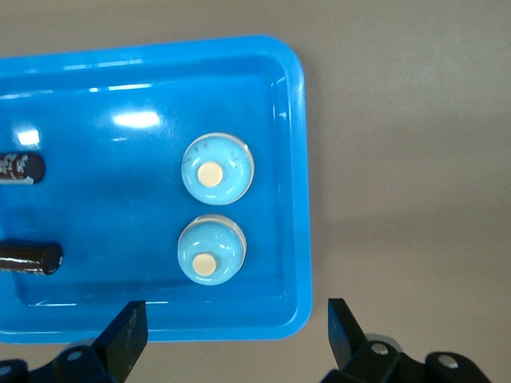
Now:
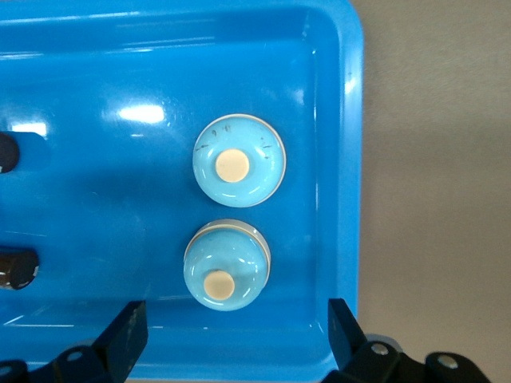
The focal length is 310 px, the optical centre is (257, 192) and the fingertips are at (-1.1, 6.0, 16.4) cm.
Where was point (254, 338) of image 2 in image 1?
[235, 307]
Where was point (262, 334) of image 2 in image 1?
[242, 304]
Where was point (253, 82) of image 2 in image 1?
[226, 107]
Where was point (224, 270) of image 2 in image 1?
[208, 253]
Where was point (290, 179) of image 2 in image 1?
[258, 180]
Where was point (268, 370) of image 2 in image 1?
[246, 330]
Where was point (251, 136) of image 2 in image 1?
[224, 151]
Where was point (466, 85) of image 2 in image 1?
[390, 106]
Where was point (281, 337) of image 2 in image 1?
[257, 305]
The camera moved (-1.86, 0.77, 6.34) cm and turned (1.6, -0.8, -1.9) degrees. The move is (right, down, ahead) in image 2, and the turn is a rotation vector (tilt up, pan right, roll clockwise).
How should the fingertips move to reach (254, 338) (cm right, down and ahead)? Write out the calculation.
Match in image 1: (235, 307)
Lens distortion: small
With the camera's turn undone = (235, 307) rotated by (-1.6, 0.8, 1.9) degrees = (235, 316)
Disparity in y = 316 - 338 = -22 px
Pixels from centre = 316 - 192 = 124 px
Depth = (focal length × move down - pixels from centre × move ahead) / disparity = (310 × 0.77 - 124 × 6.34) / (-22) = (238.7 - 786.16) / (-22) = -547.46 / (-22) = 24.9 cm
Right of the camera = (x - centre x) × depth / focal length = (254 - 257) × 24.9 / 310 = -0.2 cm
Down from the camera = (y - centre y) × depth / focal length = (338 - 192) × 24.9 / 310 = 11.7 cm
Offset = (right, down, depth) - fingertips = (-0.2, 11.7, 24.9) - (-1.1, 6.0, 16.4) = (0.9, 5.7, 8.5) cm
Between the fingers? no
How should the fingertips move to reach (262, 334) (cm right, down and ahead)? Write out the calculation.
Match in image 1: (242, 304)
Lens distortion: small
With the camera's turn undone = (242, 304) rotated by (-1.6, 0.8, 1.9) degrees = (242, 313)
Disparity in y = 313 - 334 = -21 px
Pixels from centre = 313 - 192 = 121 px
Depth = (focal length × move down - pixels from centre × move ahead) / disparity = (310 × 0.77 - 121 × 6.34) / (-21) = (238.7 - 767.14) / (-21) = -528.44 / (-21) = 25.2 cm
Right of the camera = (x - centre x) × depth / focal length = (262 - 257) × 25.2 / 310 = 0.4 cm
Down from the camera = (y - centre y) × depth / focal length = (334 - 192) × 25.2 / 310 = 11.5 cm
Offset = (right, down, depth) - fingertips = (0.4, 11.5, 25.2) - (-1.1, 6.0, 16.4) = (1.5, 5.5, 8.8) cm
Between the fingers? no
